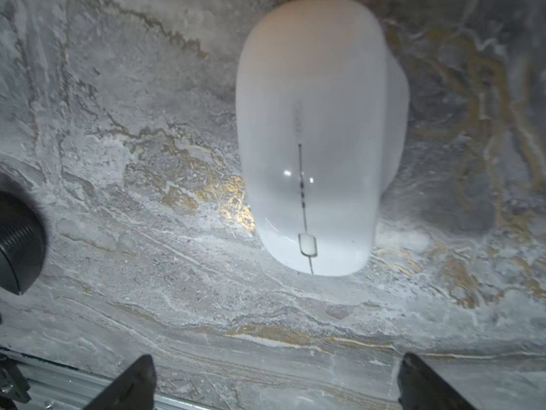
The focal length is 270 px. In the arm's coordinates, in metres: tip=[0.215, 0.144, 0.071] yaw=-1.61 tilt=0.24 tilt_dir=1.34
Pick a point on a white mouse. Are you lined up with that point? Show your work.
White mouse: pixel (295, 109)
Where the gripper would land: (310, 263)
Gap right in the image ≈ -0.004 m
Gap up in the image ≈ 0.080 m
Image right, in the arm's axes = (cos(yaw), sin(yaw)) = (cos(-1.61), sin(-1.61)) = (-0.039, -0.999)
Image up, in the arm's axes = (-sin(yaw), cos(yaw)) = (0.999, -0.039)
Move = gap right · image right + gap up · image up = -0.004 · (-0.039, -0.999) + 0.080 · (0.999, -0.039) = (0.080, 0.001) m
New position = tip + move = (0.215, 0.144) + (0.080, 0.001) = (0.295, 0.145) m
Distance to move = √(0.080² + 0.001²) = 0.080 m
Lined up (within 0.02 m)? 0.080 ≥ 0.02, so no
